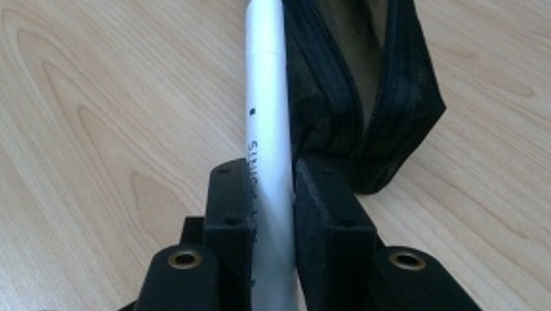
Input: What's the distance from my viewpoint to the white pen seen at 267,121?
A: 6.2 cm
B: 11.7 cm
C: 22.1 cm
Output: B
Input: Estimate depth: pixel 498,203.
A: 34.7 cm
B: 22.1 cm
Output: B
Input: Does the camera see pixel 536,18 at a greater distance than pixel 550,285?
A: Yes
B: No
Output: A
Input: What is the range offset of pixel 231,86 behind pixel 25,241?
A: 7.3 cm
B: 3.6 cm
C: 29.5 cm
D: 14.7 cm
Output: A
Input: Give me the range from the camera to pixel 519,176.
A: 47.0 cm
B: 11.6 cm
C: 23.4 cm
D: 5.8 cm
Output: C
